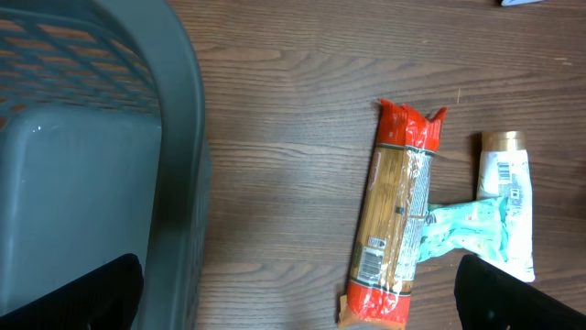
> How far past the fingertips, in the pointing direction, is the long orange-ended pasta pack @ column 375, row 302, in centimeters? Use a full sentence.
In the gripper's forward direction, the gap from the tips to the long orange-ended pasta pack @ column 375, row 302 measures 19.2 centimeters.
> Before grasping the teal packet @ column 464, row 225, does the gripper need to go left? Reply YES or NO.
NO
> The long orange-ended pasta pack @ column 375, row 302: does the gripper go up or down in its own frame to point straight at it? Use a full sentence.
For pointing at the long orange-ended pasta pack @ column 375, row 302, the required vertical shift in the tool frame is down.
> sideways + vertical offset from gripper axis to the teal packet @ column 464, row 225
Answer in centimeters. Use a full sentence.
The in-plane displacement from the gripper axis to the teal packet @ column 464, row 225 amounts to 22.2 centimeters to the right and 16.8 centimeters down.
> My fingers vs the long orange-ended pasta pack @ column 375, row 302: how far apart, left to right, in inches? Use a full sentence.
The left/right displacement of the long orange-ended pasta pack @ column 375, row 302 relative to the tool tip is 4.1 inches to the right.
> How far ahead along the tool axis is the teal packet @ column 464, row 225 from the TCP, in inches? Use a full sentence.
The gripper's remaining advance to be level with the teal packet @ column 464, row 225 is 9.5 inches.
